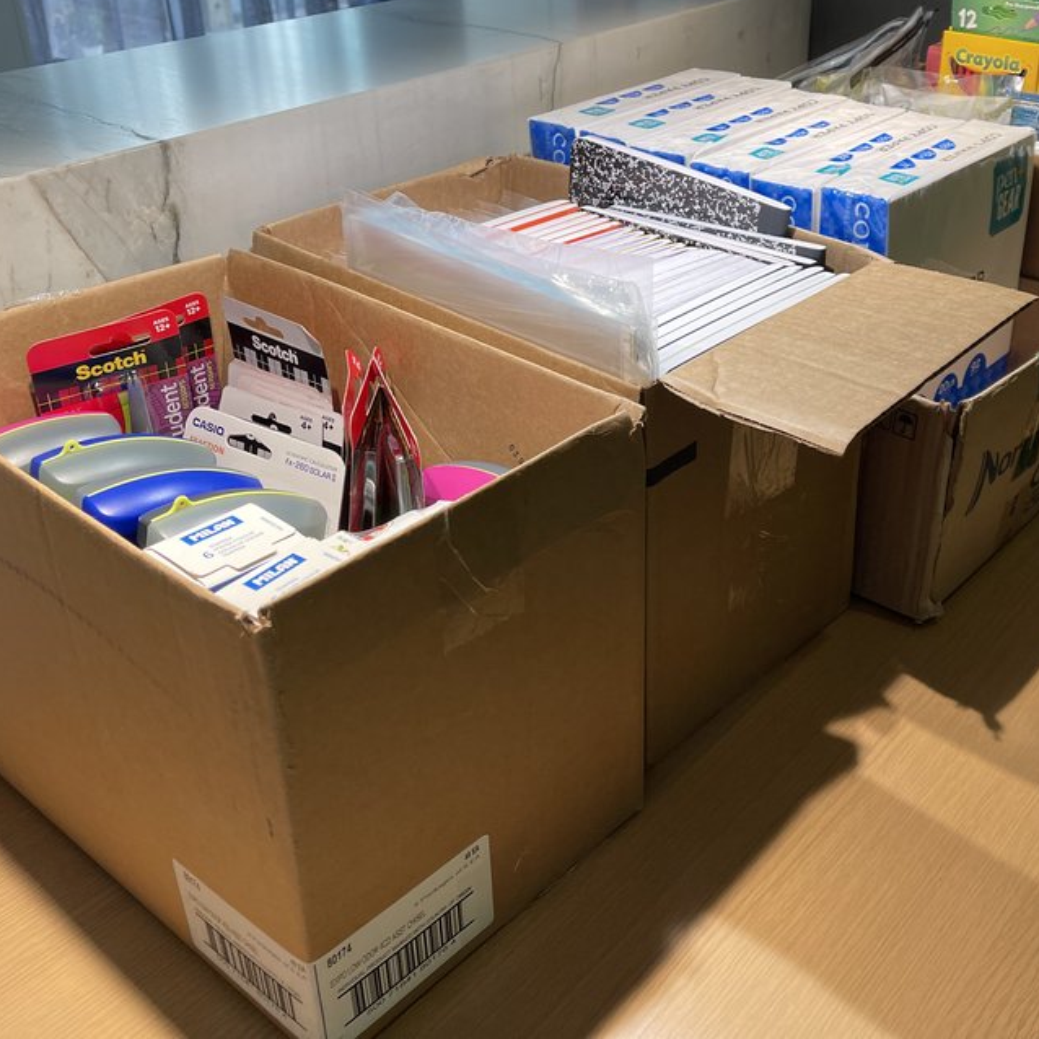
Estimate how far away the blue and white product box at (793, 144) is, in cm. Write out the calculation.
Endpoints: (715, 177), (887, 108)
Real size ≈ 15.6 cm
Size in the image = √((887 − 715)² + (177 − 108)²) = 185 px
Focal length ≈ 1260 px
Distance = focal length × real size / size in the image = 1260 × 15.6 / 185 = 106.2 cm
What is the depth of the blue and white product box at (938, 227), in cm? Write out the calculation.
Endpoints: (956, 127), (956, 403)
Real size ≈ 22.0 cm
Size in the image = 403 − 127 = 276 px
Distance = focal length × real size / size in the image = 1260 × 22.0 / 276 = 100.4 cm
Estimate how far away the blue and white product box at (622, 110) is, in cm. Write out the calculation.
Endpoints: (529, 143), (744, 77)
Real size ≈ 20.1 cm
Size in the image = √((744 − 529)² + (143 − 77)²) = 225 px
Distance = focal length × real size / size in the image = 1260 × 20.1 / 225 = 112.6 cm
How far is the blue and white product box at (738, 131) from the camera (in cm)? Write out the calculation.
Endpoints: (629, 144), (846, 101)
Real size ≈ 19.0 cm
Size in the image = √((846 − 629)² + (144 − 101)²) = 221 px
Distance = focal length × real size / size in the image = 1260 × 19.0 / 221 = 108.3 cm
